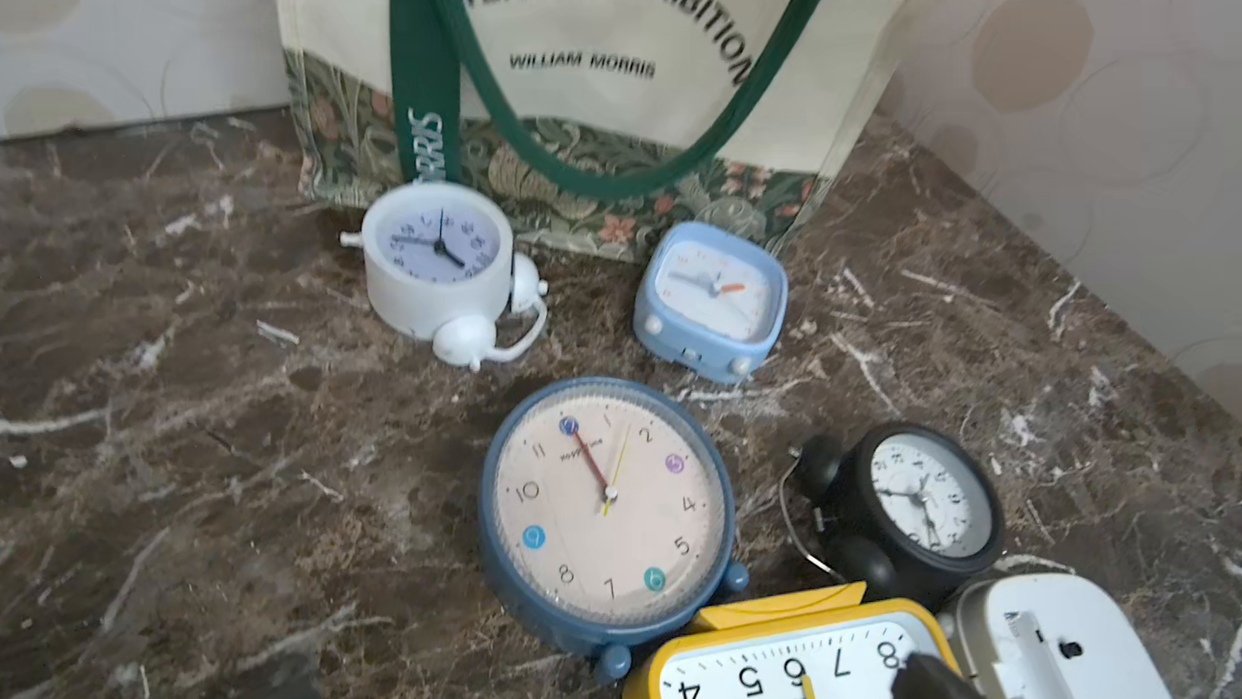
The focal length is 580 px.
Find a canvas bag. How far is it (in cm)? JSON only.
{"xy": [599, 27], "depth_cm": 29.0}
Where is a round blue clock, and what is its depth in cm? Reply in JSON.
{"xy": [605, 479], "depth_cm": 28.7}
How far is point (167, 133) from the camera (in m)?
0.394
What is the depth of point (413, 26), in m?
0.281
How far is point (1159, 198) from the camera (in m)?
0.524
